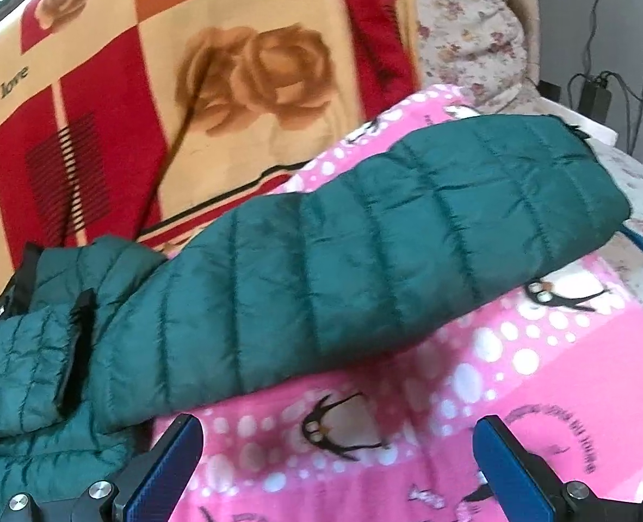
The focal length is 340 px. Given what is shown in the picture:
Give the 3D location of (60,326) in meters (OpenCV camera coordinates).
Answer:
(-0.228, 0.045, 0.225)

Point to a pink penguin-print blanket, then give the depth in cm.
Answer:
(574, 374), 12.4 cm

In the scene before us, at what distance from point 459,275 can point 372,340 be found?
6.0cm

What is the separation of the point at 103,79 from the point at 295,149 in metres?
0.260

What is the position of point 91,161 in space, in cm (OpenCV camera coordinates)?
(-26.3, -12.9, 31.4)

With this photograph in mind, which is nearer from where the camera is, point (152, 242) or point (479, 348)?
point (479, 348)

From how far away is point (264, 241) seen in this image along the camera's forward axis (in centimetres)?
22.6

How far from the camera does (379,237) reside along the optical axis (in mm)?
207

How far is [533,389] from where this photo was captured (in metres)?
0.135

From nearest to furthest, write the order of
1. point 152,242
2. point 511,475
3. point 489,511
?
point 511,475 → point 489,511 → point 152,242

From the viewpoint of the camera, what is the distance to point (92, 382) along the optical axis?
0.591 ft

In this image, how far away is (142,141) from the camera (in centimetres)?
32.4

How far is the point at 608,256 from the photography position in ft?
0.603

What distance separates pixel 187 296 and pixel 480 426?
17.3cm

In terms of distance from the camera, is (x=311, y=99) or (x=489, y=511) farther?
(x=311, y=99)

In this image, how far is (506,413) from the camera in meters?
0.138

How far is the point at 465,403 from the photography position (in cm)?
16.3

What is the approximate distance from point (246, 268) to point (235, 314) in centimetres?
3.4
